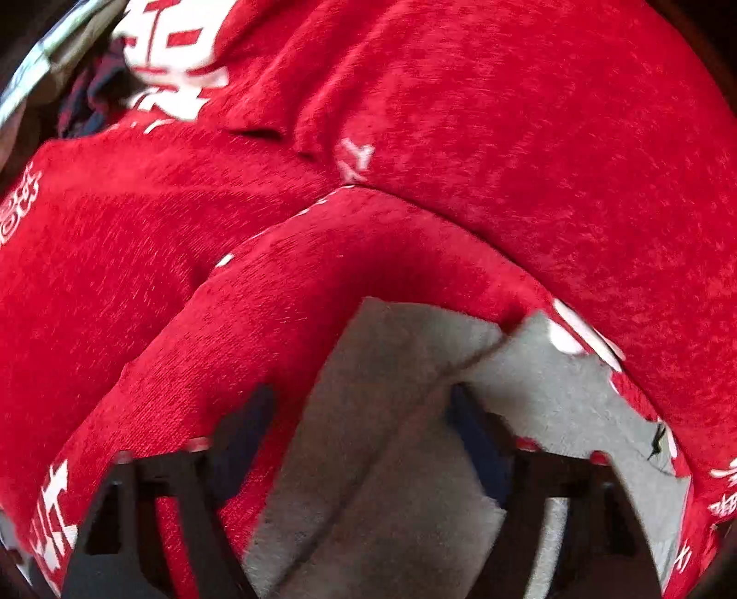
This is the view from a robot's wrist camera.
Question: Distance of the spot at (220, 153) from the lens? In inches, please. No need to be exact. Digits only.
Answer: 7

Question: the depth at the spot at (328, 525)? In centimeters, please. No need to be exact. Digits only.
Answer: 9

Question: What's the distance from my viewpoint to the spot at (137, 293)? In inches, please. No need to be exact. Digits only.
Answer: 5

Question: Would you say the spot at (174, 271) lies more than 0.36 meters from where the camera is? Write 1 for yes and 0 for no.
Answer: 0

